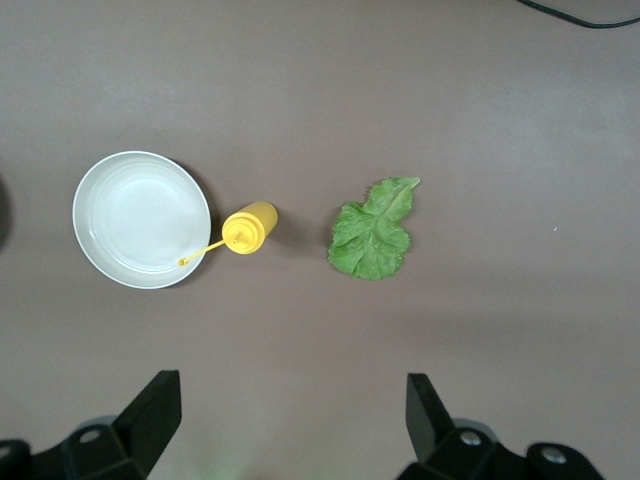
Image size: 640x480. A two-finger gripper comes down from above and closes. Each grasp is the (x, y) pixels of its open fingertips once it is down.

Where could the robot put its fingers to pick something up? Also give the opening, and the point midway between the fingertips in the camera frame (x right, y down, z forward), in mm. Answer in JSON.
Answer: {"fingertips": [[236, 202], [238, 256]], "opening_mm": 64, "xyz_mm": [-99, -14, 449]}

